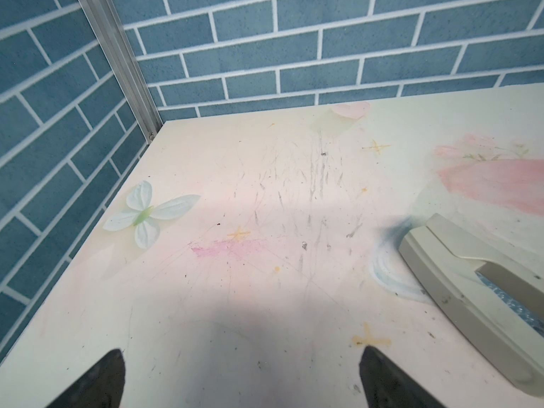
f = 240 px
What's the range from the camera to the point at <243, 78>? Round it. 0.42 m or so.
I wonder if the point at <420, 264> is further away from the camera than the point at <448, 122>. no
Guess how far the point at <75, 335> is from the lens. Round it. Approximately 0.18 m.
What's the camera's distance to the point at <419, 34>? Round it. 0.37 m from the camera.
Estimate the distance that separates the point at <448, 122> and the point at <419, 34>. Round it. It comes to 0.13 m.
The point at <264, 126> — depth? Round it. 0.38 m.
How far away does the point at <95, 114> sit from the point where this was shot? Round it. I'd estimate 0.34 m.
